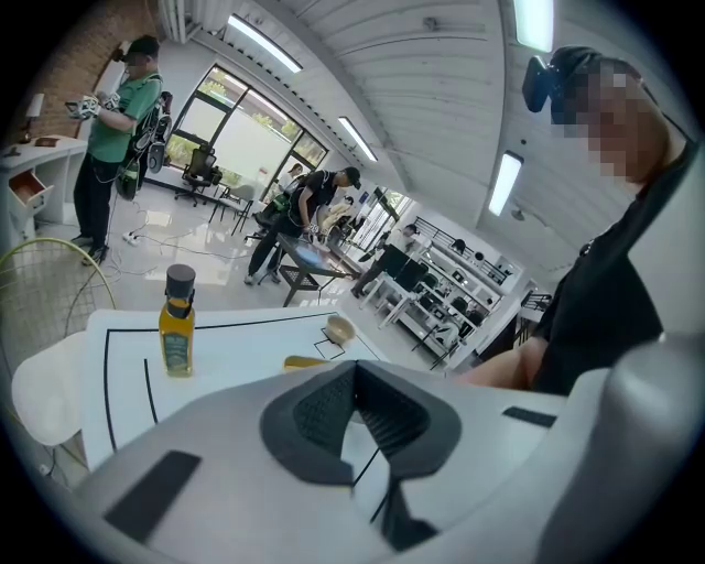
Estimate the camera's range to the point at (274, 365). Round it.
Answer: 0.3 m
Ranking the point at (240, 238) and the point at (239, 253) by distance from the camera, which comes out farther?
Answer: the point at (240, 238)
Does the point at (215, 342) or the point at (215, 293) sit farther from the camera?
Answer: the point at (215, 293)
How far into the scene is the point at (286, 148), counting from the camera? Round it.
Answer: 3.2 m
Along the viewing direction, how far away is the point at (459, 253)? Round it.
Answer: 3.1 m
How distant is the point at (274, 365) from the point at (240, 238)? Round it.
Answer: 2.7 m
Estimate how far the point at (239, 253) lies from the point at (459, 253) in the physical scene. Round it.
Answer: 3.9 m
